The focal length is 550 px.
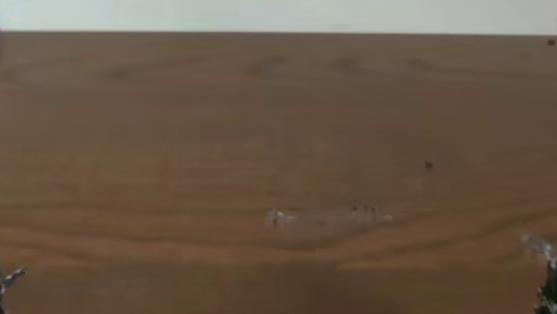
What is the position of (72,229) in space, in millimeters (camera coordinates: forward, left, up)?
(347, 132, -46)

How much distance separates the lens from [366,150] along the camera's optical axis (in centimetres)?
42.9

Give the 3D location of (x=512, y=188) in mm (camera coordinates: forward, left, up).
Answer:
(396, -166, -22)

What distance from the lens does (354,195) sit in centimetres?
38.5

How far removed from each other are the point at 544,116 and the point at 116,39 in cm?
43.3

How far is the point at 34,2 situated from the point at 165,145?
28.6 cm

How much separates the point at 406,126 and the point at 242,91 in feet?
0.492

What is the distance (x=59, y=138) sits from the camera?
429 millimetres

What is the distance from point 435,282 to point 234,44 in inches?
13.85

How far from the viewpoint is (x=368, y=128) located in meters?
0.454

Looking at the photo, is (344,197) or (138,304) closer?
(138,304)

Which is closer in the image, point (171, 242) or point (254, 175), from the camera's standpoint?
point (171, 242)

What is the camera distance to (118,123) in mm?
450

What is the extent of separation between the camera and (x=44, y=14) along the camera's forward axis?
0.588 m

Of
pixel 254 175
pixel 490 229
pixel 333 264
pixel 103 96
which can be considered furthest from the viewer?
pixel 103 96

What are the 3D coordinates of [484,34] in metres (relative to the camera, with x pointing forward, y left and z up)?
(0.623, -0.235, 0.141)

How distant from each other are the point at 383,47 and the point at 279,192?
27.2cm

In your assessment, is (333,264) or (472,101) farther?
(472,101)

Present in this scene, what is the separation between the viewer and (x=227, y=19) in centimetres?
60.0

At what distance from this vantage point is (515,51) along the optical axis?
58.9 centimetres

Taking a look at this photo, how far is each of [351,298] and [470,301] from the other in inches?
2.61

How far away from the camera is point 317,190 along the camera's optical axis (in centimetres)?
38.7

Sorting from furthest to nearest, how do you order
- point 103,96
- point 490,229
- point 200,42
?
point 200,42 > point 103,96 > point 490,229
